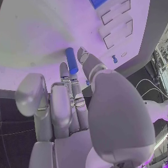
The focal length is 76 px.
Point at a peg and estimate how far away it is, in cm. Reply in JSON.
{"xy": [71, 60], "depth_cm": 12.8}
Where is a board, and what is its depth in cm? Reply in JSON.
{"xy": [34, 24], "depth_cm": 7.5}
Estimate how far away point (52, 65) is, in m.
0.164
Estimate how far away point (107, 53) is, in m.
0.215
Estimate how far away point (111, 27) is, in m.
0.122
